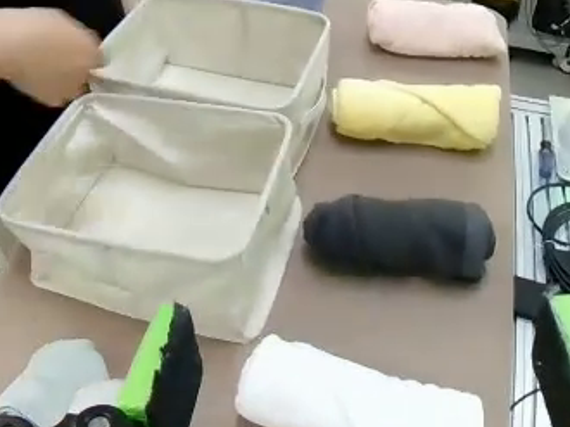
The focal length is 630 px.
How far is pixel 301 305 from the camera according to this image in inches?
26.85

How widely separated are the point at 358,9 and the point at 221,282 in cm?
70.6

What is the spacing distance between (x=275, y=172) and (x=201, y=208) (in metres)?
0.171

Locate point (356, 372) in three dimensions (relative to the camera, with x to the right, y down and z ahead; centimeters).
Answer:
(6.2, 14.4, 55.0)

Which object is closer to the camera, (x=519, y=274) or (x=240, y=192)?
(x=240, y=192)

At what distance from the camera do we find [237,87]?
0.934m

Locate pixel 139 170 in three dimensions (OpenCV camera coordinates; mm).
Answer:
(-192, -54, 805)

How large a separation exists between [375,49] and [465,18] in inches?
6.49

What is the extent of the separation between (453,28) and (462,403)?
0.669m

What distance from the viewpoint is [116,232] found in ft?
2.427

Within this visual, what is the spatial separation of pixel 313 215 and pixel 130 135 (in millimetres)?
249

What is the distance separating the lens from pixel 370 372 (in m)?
0.554

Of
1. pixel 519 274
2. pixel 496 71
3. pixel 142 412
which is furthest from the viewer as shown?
pixel 496 71

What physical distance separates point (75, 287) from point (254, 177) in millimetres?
255

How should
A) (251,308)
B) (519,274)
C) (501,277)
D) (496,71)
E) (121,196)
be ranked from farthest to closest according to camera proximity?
(496,71) > (519,274) > (121,196) > (501,277) > (251,308)

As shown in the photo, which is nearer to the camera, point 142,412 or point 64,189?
point 142,412

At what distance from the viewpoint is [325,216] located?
0.682 meters

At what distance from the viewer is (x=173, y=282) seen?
0.590 m

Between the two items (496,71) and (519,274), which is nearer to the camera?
(519,274)

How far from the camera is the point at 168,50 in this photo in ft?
3.091

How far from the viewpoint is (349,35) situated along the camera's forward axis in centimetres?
103.9

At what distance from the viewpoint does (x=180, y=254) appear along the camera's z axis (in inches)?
21.80

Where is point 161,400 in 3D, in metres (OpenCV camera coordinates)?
(-0.025, 0.037, 0.120)
